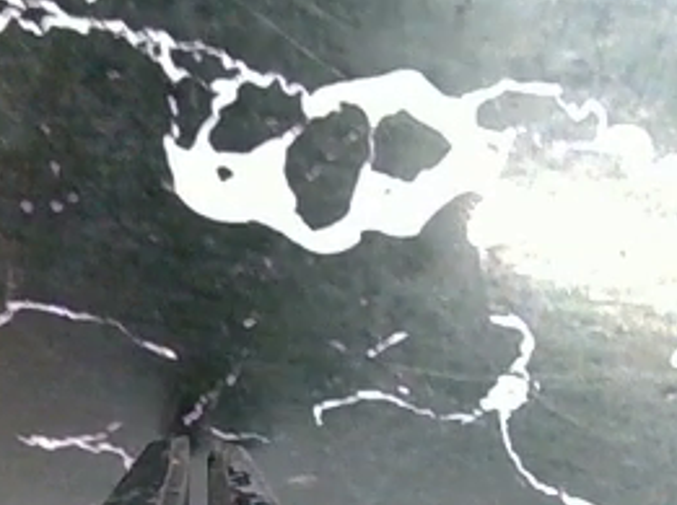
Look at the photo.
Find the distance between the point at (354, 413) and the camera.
15.1 centimetres
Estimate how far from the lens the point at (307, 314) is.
14.5 centimetres
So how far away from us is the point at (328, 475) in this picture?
15.5 centimetres
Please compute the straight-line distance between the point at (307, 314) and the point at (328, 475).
2.8 centimetres
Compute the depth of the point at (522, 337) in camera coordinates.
14.7 centimetres
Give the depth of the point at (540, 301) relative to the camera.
14.5 centimetres
